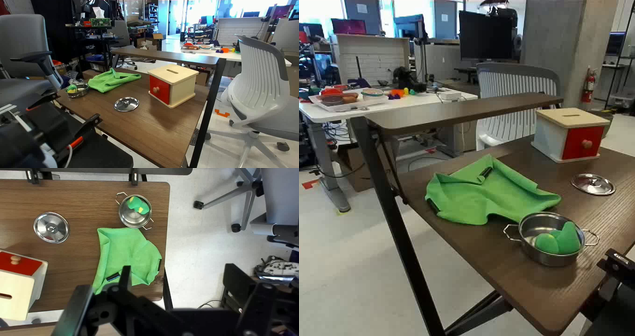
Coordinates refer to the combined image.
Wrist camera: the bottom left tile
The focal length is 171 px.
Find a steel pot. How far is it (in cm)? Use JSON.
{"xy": [132, 218], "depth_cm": 55.2}
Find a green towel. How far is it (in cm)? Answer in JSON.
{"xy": [130, 254], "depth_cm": 59.8}
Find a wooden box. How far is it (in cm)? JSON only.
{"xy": [16, 294], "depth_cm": 48.9}
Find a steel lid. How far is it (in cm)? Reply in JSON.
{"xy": [51, 228], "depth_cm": 52.3}
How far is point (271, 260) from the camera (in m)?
1.525
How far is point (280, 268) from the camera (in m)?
1.449
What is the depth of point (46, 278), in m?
0.590
